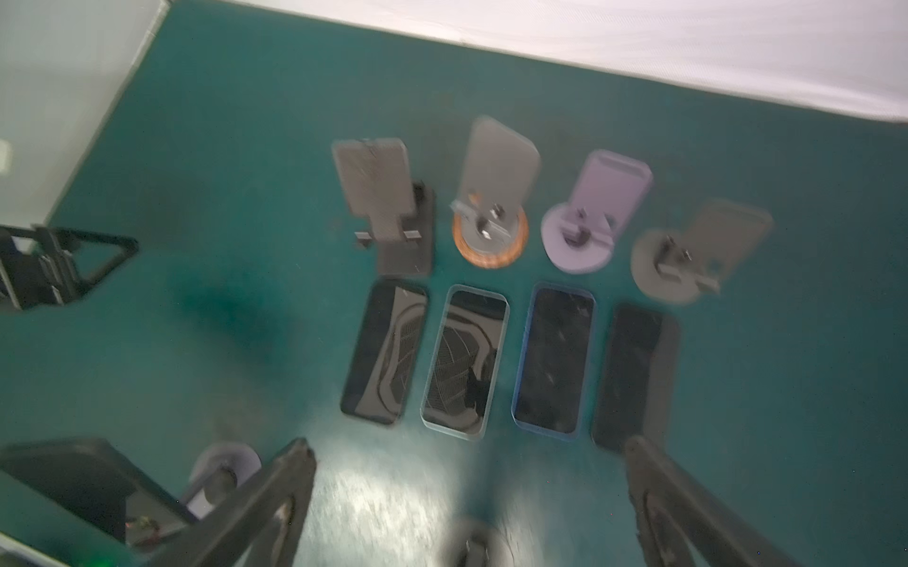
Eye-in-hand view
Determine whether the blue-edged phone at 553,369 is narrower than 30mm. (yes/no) No.
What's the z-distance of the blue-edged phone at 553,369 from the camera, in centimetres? 35.7
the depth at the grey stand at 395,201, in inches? 12.7
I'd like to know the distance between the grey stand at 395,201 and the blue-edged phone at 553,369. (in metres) 0.240
